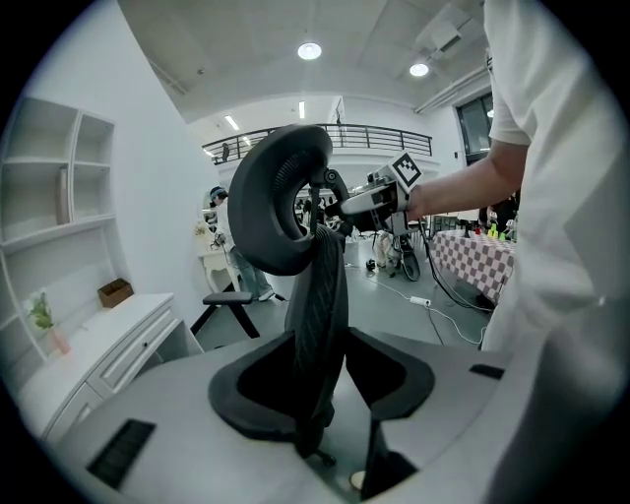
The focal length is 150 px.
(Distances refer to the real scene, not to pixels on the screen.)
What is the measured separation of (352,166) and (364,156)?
491mm

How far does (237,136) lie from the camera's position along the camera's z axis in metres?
3.645

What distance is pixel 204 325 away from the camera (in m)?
1.444

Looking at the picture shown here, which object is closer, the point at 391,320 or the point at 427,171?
the point at 391,320

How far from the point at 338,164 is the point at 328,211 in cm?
461.6

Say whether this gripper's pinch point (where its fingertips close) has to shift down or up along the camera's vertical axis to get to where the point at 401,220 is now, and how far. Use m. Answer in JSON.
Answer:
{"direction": "up", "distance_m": 0.116}

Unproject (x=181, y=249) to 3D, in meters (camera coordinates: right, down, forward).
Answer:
(-1.475, -0.031, 1.293)

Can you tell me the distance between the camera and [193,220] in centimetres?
152.4

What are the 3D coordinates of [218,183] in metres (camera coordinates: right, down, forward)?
(-1.703, -1.193, 2.156)

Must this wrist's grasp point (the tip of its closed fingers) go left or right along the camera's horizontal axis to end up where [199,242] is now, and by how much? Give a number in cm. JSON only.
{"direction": "left", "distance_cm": 147.3}

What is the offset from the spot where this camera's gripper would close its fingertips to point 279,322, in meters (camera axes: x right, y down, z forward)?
(-0.420, 0.718, 1.407)

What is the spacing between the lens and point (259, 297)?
194.1cm

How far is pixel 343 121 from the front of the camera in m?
3.764

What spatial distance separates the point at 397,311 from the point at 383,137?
5067mm

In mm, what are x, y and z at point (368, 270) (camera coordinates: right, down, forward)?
(917, 315, 2521)

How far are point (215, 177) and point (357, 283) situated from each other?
2.911m

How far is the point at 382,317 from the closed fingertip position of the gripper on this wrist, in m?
1.620

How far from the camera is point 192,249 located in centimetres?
147.6

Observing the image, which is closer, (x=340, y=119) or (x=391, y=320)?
(x=391, y=320)

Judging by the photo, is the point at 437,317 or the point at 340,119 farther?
the point at 340,119

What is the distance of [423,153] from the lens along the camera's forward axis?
3.864 meters

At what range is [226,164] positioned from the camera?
3.577 metres

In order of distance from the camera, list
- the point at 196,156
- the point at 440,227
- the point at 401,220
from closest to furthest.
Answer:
1. the point at 401,220
2. the point at 196,156
3. the point at 440,227

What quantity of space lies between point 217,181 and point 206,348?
2.480 meters

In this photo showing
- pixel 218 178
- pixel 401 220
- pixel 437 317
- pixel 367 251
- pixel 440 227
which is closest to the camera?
pixel 401 220

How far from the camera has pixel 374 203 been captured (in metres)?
0.244

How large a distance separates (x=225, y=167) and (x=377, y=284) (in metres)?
4.871
